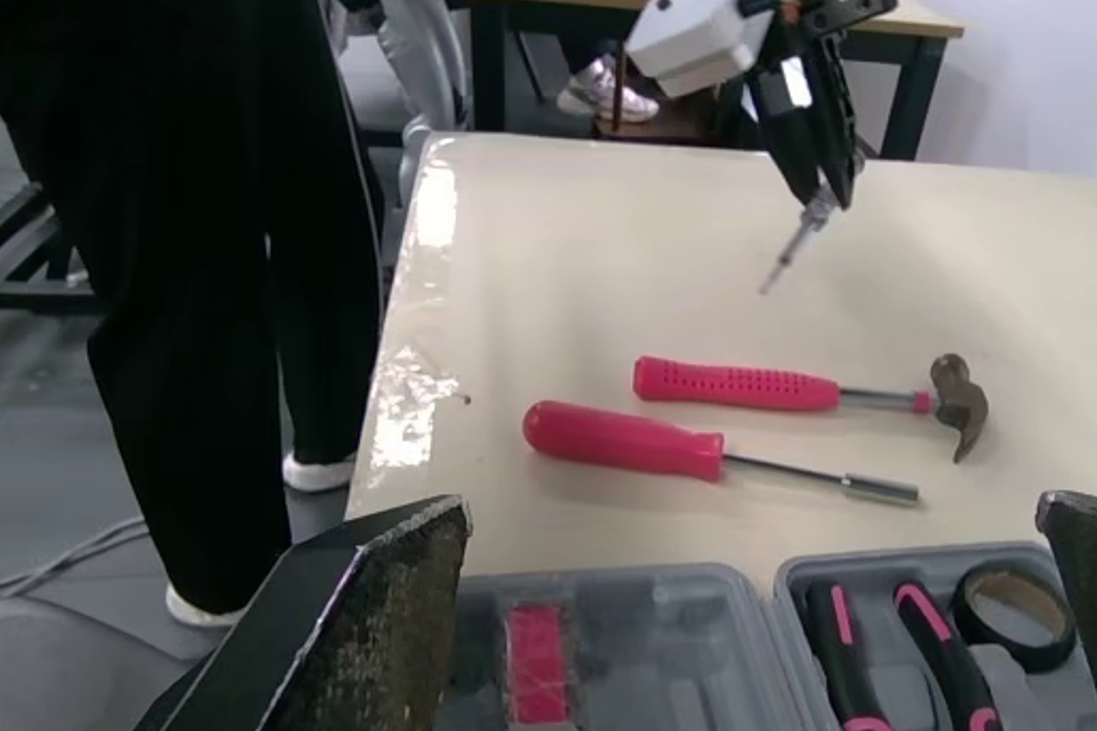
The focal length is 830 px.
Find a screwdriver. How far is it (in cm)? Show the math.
Pixel: (559, 429)
Edge pixels: (524, 423), (920, 496)
Apparent size = √((920 - 524)² + (496 - 423)²) = 403 px
Physical size ≈ 17.4 cm
Depth = focal length × physical size / apparent size = 830 × 17.4 / 403 = 35.8 cm
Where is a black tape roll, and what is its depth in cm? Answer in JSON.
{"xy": [1000, 582], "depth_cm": 31.3}
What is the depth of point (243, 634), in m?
0.065
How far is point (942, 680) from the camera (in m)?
0.275
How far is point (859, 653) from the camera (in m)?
0.284
